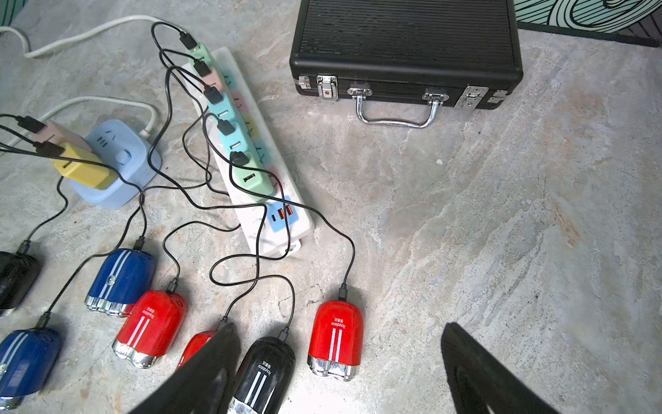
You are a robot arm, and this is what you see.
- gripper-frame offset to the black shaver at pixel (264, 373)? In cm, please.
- The hand-frame displacement from the fingertips to the black shaver at pixel (264, 373) is 7.6 cm to the left, 16.7 cm down and 8.0 cm forward.
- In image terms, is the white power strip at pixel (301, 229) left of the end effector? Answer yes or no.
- Yes
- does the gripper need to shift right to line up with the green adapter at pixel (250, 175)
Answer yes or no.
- No
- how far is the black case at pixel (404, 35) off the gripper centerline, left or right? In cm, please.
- Roughly 8.8 cm to the right.
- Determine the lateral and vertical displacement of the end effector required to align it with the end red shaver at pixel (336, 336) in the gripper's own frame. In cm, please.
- To center the end red shaver at pixel (336, 336) on the tool axis, the gripper moves 0.2 cm to the left and 14.1 cm down.
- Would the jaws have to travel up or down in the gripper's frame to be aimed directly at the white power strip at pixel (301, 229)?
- In the tool frame, pointing straight at the white power strip at pixel (301, 229) requires the gripper to move down.
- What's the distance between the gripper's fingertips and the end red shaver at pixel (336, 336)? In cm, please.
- Around 17.3 cm to the end red shaver at pixel (336, 336).
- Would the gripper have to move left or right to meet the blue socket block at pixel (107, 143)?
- From what I can see, left.
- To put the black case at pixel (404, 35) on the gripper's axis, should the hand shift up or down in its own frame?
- In the gripper frame, the vertical direction toward the black case at pixel (404, 35) is up.
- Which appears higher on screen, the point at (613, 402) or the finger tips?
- The finger tips are higher in the picture.
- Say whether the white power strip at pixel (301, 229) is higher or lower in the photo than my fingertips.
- In the photo, the white power strip at pixel (301, 229) appears higher than the fingertips.
